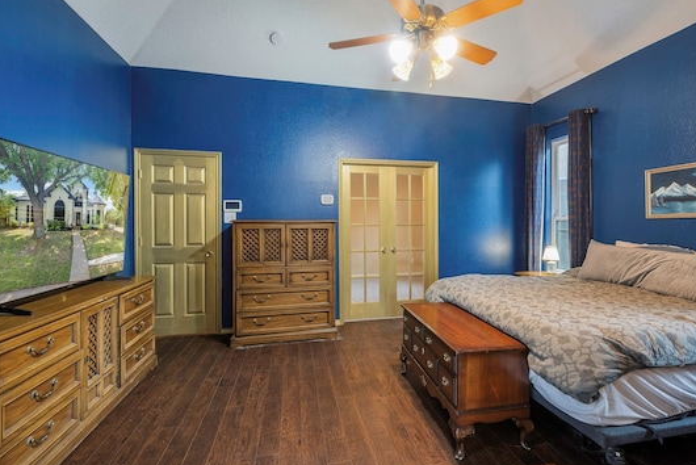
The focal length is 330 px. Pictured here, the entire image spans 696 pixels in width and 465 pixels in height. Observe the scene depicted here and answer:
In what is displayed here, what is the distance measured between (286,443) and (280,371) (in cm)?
100

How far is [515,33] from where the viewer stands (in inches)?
150

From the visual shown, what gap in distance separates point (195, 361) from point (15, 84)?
2.48 meters

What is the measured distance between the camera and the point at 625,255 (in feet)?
8.91

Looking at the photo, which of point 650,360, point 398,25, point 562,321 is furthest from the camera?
point 398,25

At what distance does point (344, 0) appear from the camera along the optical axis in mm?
3390

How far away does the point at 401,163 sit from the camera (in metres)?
4.37

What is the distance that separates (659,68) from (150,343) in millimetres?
5334

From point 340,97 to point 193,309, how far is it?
10.3ft

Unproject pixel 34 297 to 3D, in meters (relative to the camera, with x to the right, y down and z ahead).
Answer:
(-1.81, 0.37, 2.10)

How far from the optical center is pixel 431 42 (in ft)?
7.27

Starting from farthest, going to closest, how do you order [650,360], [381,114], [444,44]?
[381,114], [444,44], [650,360]

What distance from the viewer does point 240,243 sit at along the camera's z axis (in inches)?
141

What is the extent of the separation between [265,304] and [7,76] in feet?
8.45

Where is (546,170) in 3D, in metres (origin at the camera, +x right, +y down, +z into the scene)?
(2.77, -0.87, 4.34)

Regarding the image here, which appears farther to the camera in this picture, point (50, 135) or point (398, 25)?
point (398, 25)

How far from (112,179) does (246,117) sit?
1.71 meters

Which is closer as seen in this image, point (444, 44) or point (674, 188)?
point (444, 44)

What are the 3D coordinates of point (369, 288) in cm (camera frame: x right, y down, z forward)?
(32, 74, 444)

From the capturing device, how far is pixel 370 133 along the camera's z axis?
429cm

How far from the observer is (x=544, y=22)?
11.6ft

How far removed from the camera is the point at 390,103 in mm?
4314

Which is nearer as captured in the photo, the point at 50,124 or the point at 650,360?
the point at 650,360
